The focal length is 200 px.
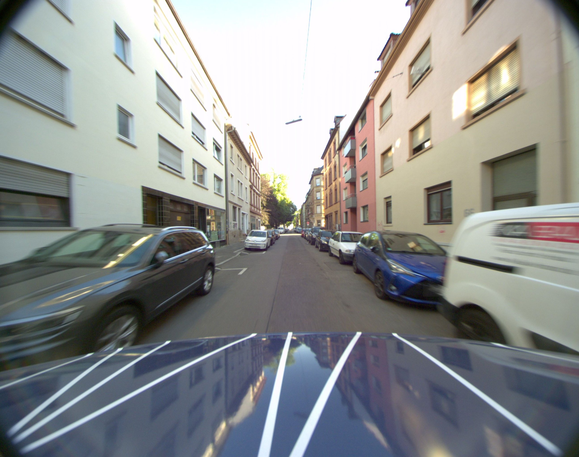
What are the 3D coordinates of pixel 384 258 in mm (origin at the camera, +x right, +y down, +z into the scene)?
(2061, 601, 4455)

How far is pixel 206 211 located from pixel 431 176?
12.8 meters

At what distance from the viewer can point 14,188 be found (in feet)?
14.1

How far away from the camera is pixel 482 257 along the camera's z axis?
88.2 inches

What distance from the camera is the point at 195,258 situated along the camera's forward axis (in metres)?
4.47

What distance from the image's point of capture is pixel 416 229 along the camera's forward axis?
10.0 meters

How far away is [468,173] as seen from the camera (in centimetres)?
700

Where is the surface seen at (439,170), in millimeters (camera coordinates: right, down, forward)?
(6143, -2504, 8396)

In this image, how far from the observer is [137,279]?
282 cm

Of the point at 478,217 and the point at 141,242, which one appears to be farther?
the point at 478,217

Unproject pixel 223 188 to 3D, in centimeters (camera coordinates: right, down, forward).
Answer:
(-569, -358, 1726)

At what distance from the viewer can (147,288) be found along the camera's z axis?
9.30ft

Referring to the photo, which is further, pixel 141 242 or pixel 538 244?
pixel 141 242

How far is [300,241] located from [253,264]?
51.8 feet

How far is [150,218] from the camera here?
9072mm

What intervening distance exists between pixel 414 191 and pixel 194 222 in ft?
39.7

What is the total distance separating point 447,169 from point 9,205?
504 inches

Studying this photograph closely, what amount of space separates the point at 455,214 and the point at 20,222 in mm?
12516

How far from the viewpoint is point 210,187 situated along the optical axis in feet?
47.3

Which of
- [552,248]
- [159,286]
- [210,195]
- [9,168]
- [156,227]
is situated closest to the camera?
[552,248]

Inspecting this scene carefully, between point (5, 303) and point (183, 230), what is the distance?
993 cm

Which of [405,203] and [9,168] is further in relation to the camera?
[405,203]

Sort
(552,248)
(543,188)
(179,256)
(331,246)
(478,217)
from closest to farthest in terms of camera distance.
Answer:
(552,248) → (179,256) → (543,188) → (478,217) → (331,246)
